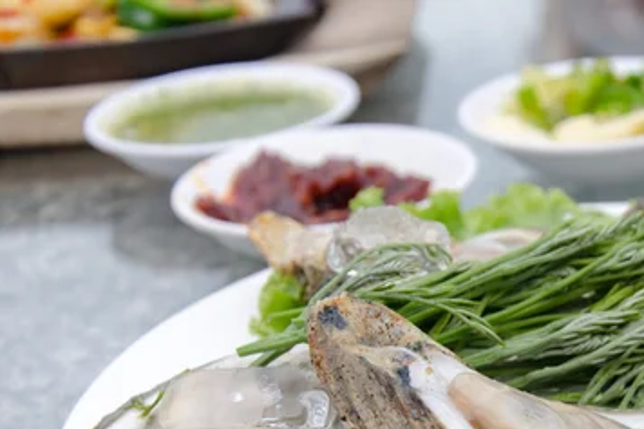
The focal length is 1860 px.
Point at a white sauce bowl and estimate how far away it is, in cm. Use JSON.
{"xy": [312, 152], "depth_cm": 69.6}
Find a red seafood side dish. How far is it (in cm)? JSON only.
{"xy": [308, 190], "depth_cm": 63.2}
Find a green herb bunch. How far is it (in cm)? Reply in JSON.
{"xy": [592, 297], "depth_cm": 44.7}
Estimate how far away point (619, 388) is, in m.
0.420
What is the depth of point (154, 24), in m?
0.811
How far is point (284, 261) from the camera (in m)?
0.492
